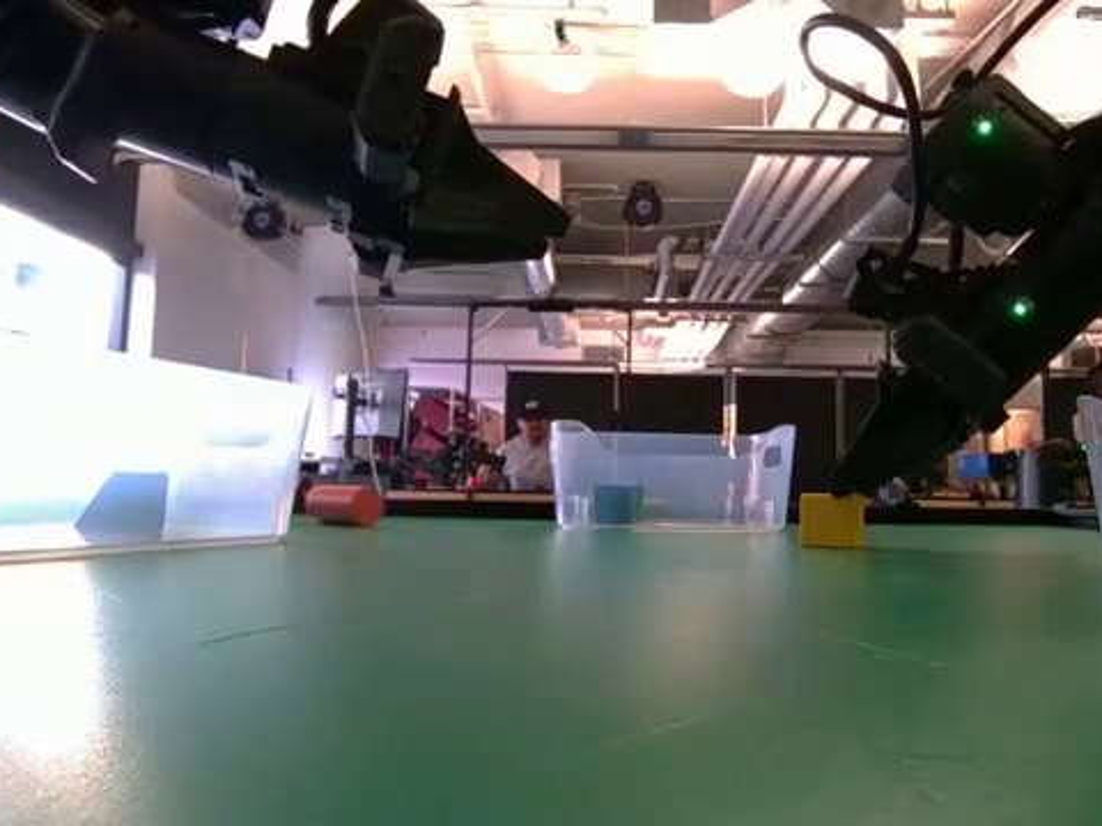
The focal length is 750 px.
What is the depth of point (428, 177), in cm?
30.8
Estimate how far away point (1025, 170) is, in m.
0.382
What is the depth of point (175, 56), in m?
0.308
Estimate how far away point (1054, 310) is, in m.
0.382
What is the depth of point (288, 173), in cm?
32.8
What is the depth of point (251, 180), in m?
0.334
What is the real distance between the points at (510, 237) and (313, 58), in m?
0.119
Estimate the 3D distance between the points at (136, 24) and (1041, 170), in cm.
42.2
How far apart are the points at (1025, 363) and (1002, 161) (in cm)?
10.5
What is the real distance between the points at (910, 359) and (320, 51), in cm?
29.7
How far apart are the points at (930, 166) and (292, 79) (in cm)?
32.1
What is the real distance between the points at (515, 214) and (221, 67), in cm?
13.4
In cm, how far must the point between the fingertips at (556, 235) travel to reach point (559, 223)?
2.2
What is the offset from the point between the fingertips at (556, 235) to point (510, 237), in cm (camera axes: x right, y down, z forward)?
-2.5, -0.2, 1.2
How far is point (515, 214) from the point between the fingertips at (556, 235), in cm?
3.9
